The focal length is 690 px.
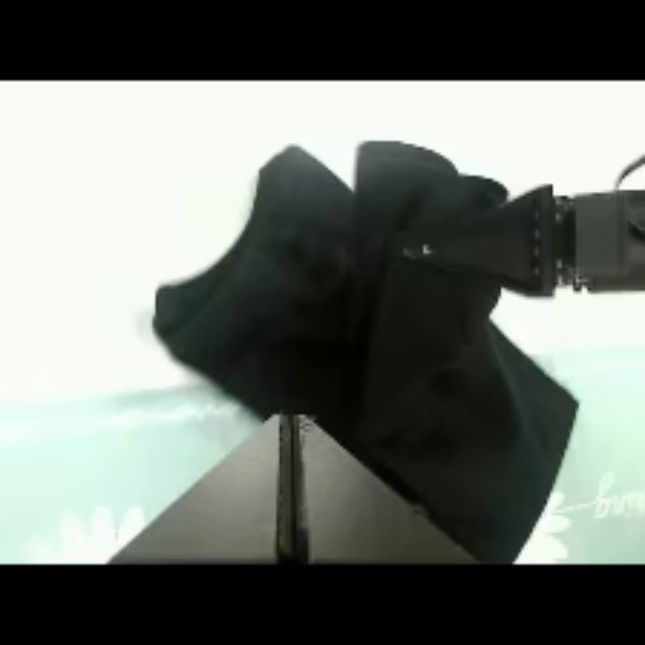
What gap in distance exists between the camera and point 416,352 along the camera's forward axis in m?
0.497

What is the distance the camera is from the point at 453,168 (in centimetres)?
56.7

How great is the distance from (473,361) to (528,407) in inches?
2.67

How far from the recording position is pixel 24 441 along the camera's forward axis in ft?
1.312

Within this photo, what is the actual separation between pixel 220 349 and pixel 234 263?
2.46 inches

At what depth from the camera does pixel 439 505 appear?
50.0 cm

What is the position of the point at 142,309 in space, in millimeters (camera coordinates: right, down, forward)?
(-103, -16, 449)

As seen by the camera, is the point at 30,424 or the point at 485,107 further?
the point at 485,107

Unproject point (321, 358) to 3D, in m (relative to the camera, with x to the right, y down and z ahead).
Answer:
(0.014, 0.018, 0.492)

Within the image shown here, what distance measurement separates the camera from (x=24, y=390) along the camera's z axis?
16.02 inches

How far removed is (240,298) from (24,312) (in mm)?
138

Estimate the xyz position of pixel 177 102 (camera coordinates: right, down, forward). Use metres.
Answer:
(-0.088, -0.165, 0.492)

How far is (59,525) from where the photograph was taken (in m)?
0.397

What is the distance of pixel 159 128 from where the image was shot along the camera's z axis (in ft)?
1.579

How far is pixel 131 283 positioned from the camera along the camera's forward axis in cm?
45.0

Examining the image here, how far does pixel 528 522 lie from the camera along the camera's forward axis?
529 millimetres

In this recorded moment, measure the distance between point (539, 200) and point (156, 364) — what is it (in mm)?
251

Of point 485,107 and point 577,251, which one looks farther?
point 485,107

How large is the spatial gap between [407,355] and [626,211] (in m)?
0.182

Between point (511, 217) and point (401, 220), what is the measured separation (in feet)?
0.447

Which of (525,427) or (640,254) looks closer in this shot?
(640,254)
